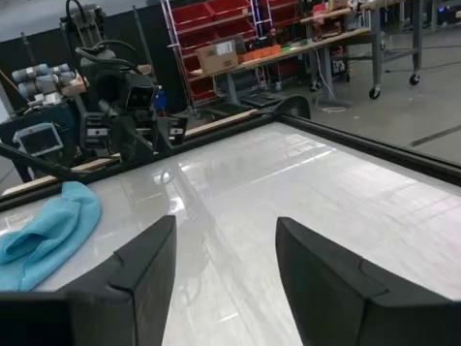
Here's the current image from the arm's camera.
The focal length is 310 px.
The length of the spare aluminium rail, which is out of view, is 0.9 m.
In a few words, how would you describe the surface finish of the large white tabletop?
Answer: Smooth and glossy, with reflections
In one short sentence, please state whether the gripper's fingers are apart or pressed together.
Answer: The gripper's fingers are apart.
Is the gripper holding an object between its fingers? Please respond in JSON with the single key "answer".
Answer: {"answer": "no"}
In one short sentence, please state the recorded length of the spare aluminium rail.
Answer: The recorded length of the spare aluminium rail is 0.9 m.
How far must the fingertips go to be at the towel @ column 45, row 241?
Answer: About 42.4 cm
